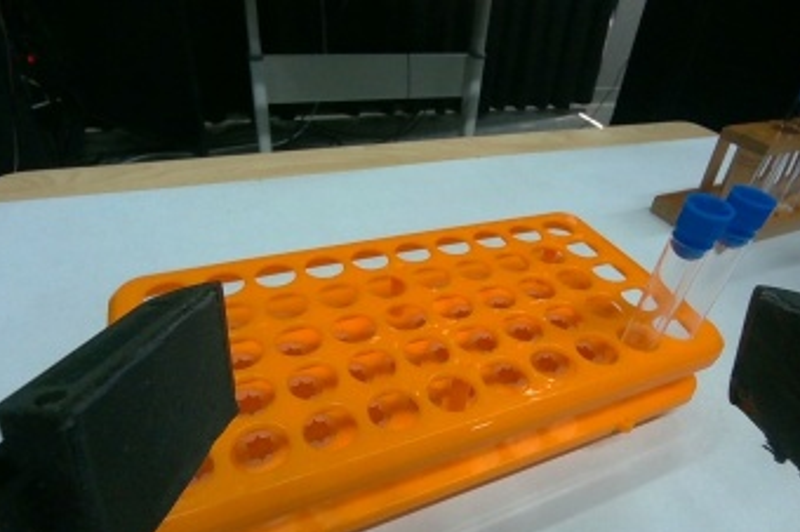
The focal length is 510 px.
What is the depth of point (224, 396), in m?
0.086
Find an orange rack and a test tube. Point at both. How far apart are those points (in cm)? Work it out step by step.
Orange rack: pixel (434, 363), depth ≈ 20.1 cm
Test tube: pixel (709, 213), depth ≈ 17.4 cm
Gap across the image ≈ 10.9 cm
Depth gap = 20.1 - 17.4 = 2.7 cm
Straight-line distance = √(gap across the image² + depth gap²) = √(10.9² + 2.7²) = 11.2 cm
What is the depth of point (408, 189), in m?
0.420
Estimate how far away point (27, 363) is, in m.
0.239
